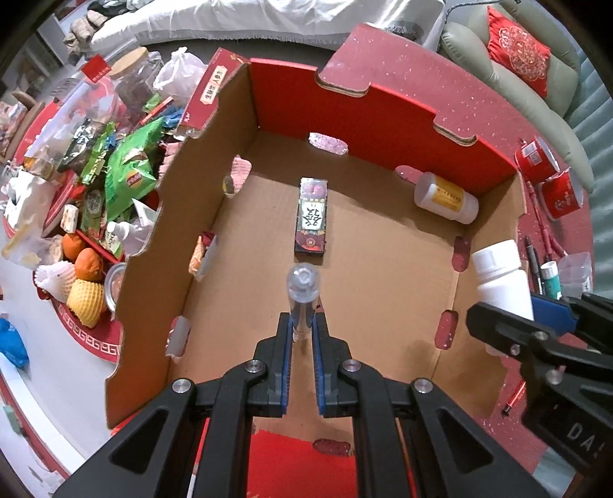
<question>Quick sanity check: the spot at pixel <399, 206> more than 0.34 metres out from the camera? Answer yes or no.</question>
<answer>no</answer>
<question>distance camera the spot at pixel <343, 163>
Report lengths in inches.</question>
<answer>8.2 inches</answer>
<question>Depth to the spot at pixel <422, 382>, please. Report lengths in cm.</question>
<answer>6.5 centimetres</answer>
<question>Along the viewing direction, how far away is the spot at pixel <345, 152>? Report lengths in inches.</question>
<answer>8.3 inches</answer>
